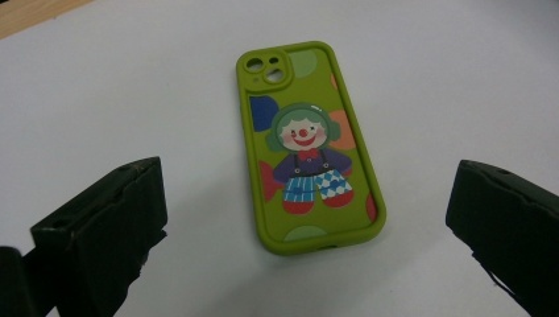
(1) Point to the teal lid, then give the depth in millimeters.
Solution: I can't answer that: there isn't a teal lid in the photo.
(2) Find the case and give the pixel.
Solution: column 310, row 149
